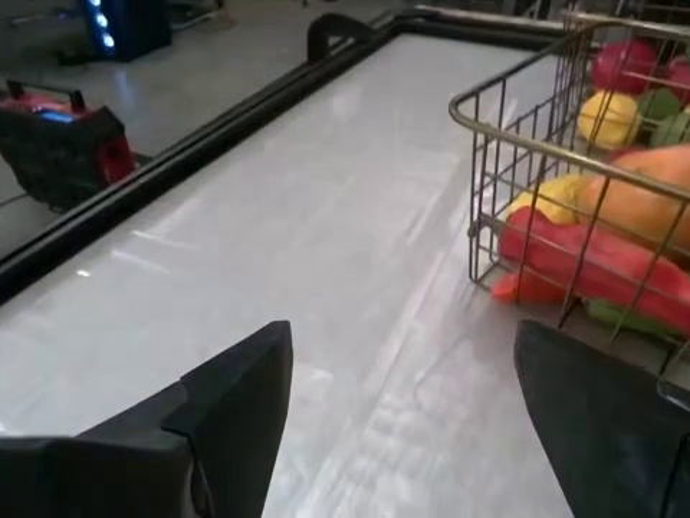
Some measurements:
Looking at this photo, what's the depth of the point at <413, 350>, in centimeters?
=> The camera is 27.0 centimeters from the point at <413, 350>.
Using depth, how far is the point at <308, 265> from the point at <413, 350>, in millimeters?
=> Roughly 100 millimeters in a straight line.
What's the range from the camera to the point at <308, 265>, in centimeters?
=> Around 32.8 centimeters.
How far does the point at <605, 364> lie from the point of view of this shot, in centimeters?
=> The depth is 7.8 centimeters.
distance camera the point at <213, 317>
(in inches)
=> Close to 11.6 inches.
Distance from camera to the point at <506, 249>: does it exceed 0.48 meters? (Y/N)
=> N
